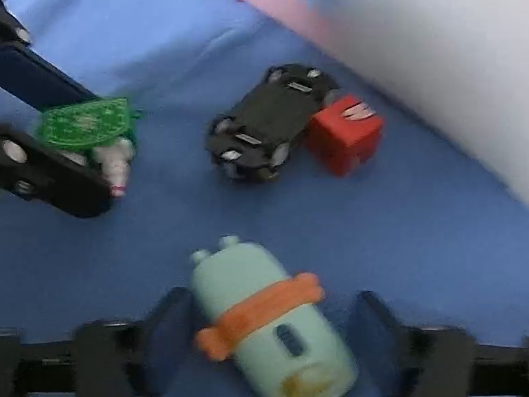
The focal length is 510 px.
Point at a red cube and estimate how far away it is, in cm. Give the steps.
Position in the image: (346, 131)
Endpoints: (318, 158), (371, 109)
Span in the image = √((371 − 318)² + (158 − 109)²) = 72 px
Physical span ≈ 2.7 cm
Distance from the camera = focal length × physical span ÷ span in the image = 510 × 2.7 ÷ 72 = 19.1 cm
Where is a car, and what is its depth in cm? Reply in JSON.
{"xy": [250, 140], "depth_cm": 18.3}
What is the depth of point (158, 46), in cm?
23.4
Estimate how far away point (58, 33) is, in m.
0.24
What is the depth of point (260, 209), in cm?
18.3
